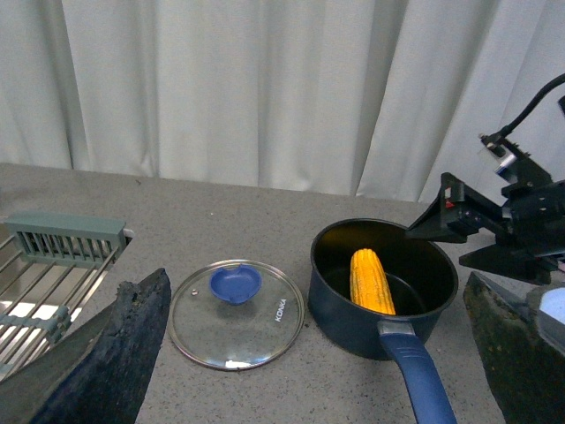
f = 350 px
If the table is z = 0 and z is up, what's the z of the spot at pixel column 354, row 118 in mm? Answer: Roughly 162 millimeters
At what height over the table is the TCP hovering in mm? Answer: Roughly 286 millimeters
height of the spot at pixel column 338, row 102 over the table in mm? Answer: Roughly 187 millimeters
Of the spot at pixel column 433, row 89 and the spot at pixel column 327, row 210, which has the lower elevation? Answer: The spot at pixel column 327, row 210
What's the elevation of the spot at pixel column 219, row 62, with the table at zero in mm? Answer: Roughly 236 millimeters
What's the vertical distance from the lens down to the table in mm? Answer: Roughly 357 millimeters
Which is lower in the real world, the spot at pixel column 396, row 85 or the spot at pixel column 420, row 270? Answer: The spot at pixel column 420, row 270
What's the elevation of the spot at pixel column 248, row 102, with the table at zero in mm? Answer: Roughly 173 millimeters
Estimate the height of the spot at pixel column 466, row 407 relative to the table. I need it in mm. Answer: Roughly 0 millimeters
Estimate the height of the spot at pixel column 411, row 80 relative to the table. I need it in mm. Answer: Roughly 235 millimeters
